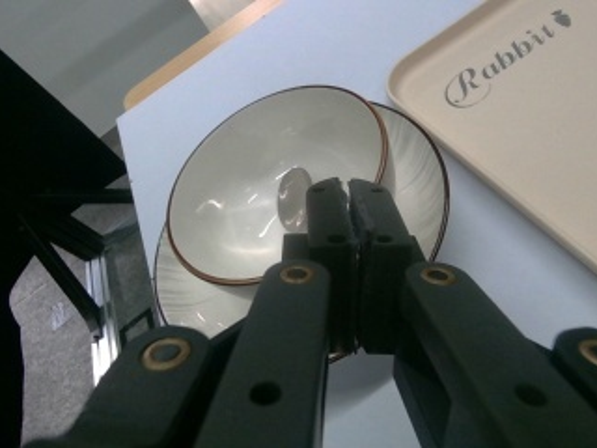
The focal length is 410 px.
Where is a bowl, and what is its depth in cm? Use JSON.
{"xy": [310, 129], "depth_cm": 22.4}
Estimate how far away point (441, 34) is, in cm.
29.6
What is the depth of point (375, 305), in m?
0.088
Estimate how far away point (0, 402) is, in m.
0.947
